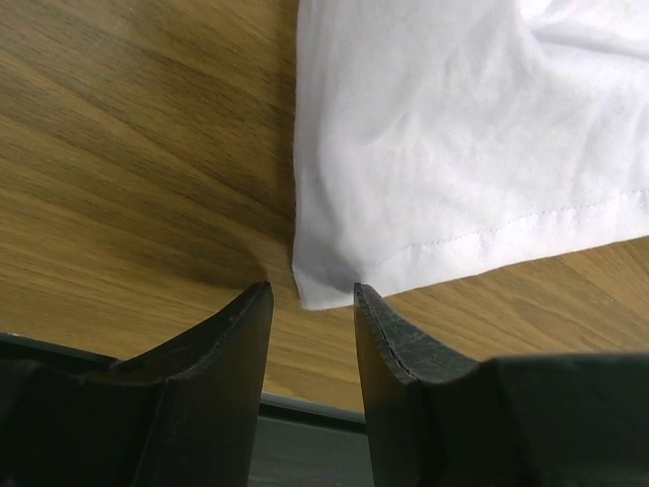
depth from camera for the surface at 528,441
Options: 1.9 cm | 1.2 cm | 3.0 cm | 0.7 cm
3.0 cm
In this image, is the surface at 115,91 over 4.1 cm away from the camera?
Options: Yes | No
Yes
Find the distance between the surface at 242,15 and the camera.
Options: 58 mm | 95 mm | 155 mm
95 mm
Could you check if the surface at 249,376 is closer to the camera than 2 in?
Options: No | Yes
No
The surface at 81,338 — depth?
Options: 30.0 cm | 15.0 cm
15.0 cm
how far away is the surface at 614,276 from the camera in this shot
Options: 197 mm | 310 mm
197 mm
